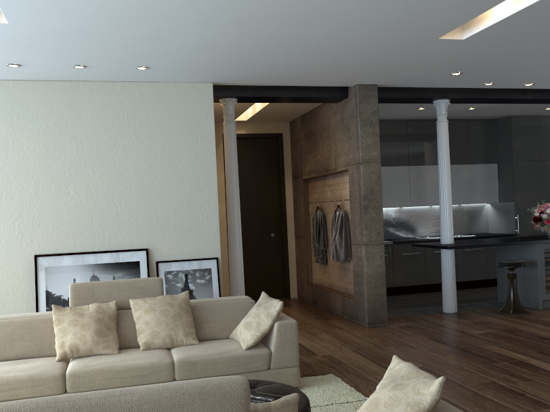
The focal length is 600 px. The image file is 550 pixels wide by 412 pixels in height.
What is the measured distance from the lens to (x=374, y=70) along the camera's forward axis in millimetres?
6682

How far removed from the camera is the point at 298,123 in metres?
9.75

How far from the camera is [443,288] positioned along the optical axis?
26.8 feet

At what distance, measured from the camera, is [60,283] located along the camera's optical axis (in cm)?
638

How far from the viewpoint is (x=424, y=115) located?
10.1 metres

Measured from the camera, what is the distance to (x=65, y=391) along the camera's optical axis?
438 cm

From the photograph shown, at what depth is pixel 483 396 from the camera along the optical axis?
450 centimetres

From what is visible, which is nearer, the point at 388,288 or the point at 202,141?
the point at 202,141

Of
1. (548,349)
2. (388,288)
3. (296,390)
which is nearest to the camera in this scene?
(296,390)

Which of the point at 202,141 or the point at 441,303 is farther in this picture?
the point at 441,303

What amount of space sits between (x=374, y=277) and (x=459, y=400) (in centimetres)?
300

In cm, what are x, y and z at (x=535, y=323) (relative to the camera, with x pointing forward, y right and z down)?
(713, 311, 141)

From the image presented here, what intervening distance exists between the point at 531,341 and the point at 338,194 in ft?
10.7

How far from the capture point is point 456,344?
627cm

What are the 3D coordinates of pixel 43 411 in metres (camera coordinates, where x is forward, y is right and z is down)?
(1.72, -0.67, 0.59)

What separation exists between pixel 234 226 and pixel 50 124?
2.39 m

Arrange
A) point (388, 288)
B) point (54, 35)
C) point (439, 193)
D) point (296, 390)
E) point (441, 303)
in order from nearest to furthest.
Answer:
point (296, 390)
point (54, 35)
point (439, 193)
point (441, 303)
point (388, 288)

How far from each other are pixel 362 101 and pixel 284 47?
206 cm

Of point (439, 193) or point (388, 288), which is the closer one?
point (439, 193)

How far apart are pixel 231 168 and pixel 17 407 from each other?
577 centimetres

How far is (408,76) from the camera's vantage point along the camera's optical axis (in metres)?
7.10

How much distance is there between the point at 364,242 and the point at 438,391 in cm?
501

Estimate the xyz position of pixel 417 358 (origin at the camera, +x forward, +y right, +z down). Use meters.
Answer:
(5.73, 1.37, 1.47)
